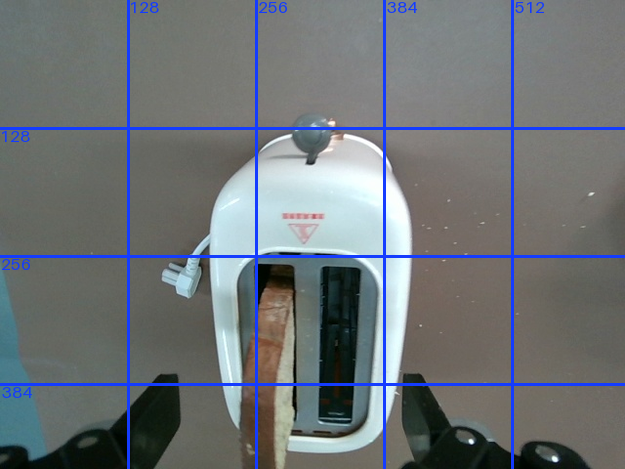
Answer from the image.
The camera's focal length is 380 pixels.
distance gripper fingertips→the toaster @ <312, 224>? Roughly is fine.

The toaster @ <312, 224> lies roughly 9cm from the fingertips.

